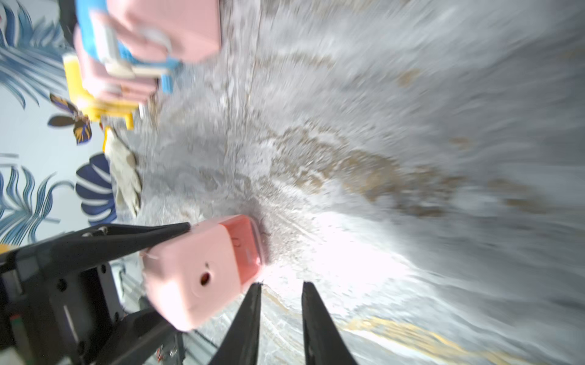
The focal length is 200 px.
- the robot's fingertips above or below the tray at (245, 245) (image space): below
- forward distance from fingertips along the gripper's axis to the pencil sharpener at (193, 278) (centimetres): 3.3
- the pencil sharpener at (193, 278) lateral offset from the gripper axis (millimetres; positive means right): -62
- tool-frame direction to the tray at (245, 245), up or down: down
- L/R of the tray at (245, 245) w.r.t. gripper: left
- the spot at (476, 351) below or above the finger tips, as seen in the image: below
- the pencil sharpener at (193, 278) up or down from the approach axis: down
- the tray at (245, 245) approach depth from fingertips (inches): 2.8
